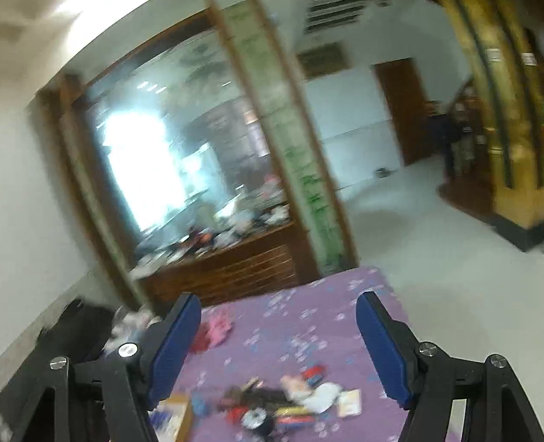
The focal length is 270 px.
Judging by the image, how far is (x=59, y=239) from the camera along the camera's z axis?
5.073 feet

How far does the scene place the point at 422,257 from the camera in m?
1.988

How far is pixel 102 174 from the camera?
1.686m

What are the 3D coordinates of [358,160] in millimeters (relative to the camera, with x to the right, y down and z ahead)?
(1518, -1077, 4435)

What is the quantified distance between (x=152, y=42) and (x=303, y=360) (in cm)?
189.4

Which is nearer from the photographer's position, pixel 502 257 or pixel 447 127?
pixel 502 257

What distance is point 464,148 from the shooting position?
274.5cm

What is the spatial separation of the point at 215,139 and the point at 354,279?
47.72 inches

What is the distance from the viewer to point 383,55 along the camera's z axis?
3.679 metres

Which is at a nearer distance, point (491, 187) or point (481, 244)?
point (481, 244)

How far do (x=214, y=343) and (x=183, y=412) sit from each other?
31.3 centimetres

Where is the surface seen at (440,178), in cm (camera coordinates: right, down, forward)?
(247.2, -63.4, 330.4)

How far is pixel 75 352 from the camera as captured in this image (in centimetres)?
112.7

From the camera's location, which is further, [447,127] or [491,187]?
[447,127]

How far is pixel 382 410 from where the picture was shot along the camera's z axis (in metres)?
0.426

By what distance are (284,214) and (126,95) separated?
1471 millimetres

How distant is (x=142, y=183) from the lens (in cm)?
176.9
